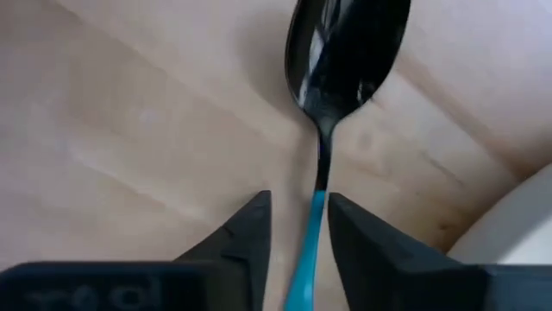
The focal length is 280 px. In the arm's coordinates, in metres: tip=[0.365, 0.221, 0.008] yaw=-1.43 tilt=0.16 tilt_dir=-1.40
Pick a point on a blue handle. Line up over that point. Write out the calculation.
Blue handle: at (312, 242)
Spot straight below the gripper: (301, 202)
Error right in the picture: about 0.005 m
Error up in the picture: about -0.018 m
Picture right, in the arm's axes = (cos(yaw), sin(yaw)) = (cos(-1.43), sin(-1.43)) = (0.140, -0.990)
Picture up, in the arm's axes = (-sin(yaw), cos(yaw)) = (0.990, 0.140)
Move = error right * picture right + error up * picture up = 0.005 * (0.140, -0.990) + (-0.018) * (0.990, 0.140) = (-0.017, -0.007) m
Goal = tip + move = (0.365, 0.221) + (-0.017, -0.007) = (0.348, 0.214) m
Length of the move = sqrt((-0.017)^2 + (-0.007)^2) = 0.018 m
Lined up before the move (within 0.02 m)? 0.018 < 0.02, so yes
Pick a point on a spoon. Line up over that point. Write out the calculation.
Spoon: at (342, 60)
Spot straight below the gripper: (301, 202)
Error right in the picture: about 0.010 m
Error up in the picture: about 0.054 m
Picture right, in the arm's axes = (cos(yaw), sin(yaw)) = (cos(-1.43), sin(-1.43)) = (0.140, -0.990)
Picture up, in the arm's axes = (-sin(yaw), cos(yaw)) = (0.990, 0.140)
Move = error right * picture right + error up * picture up = 0.010 * (0.140, -0.990) + 0.054 * (0.990, 0.140) = (0.055, -0.002) m
Goal = tip + move = (0.365, 0.221) + (0.055, -0.002) = (0.420, 0.219) m
Length of the move = sqrt(0.055^2 + (-0.002)^2) = 0.055 m
Lined up before the move (within 0.02 m)? 0.055 >= 0.02, so no
